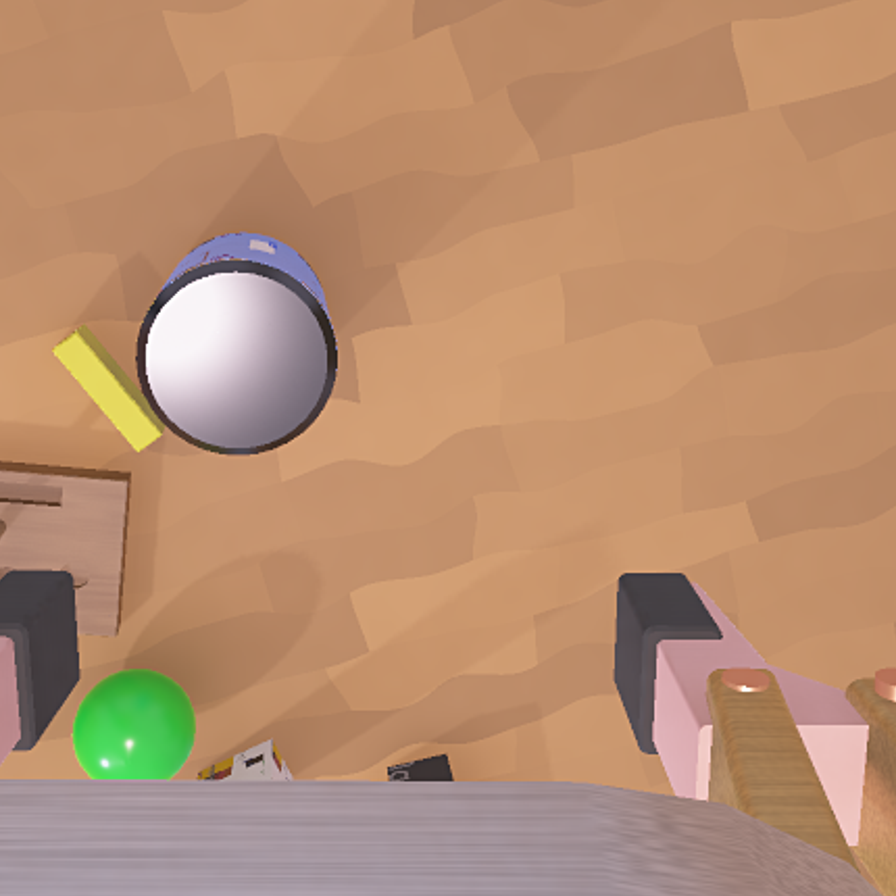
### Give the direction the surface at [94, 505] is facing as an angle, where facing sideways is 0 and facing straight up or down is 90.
90°

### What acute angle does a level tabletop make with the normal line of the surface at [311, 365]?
90°

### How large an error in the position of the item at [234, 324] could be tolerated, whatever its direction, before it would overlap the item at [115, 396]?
0.9 in

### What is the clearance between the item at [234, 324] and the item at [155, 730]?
5.4 in

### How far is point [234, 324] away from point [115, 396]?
4.5 in

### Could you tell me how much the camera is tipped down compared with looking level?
72°

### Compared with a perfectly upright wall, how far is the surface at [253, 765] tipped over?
0°

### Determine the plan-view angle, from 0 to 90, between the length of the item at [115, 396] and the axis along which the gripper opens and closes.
55°

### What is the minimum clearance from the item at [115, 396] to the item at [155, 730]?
4.2 in

